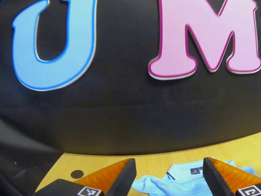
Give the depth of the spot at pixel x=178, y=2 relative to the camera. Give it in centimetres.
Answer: Maybe 23.0 centimetres.
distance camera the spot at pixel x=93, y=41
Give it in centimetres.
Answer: About 27.8 centimetres from the camera.
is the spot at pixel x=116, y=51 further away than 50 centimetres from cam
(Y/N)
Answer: N
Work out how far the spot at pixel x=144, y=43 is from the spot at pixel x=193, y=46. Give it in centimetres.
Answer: 10.8 centimetres
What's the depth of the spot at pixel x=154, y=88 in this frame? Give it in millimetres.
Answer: Roughly 313 millimetres.
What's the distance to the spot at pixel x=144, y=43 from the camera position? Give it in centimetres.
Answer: Somewhere near 27.5 centimetres.
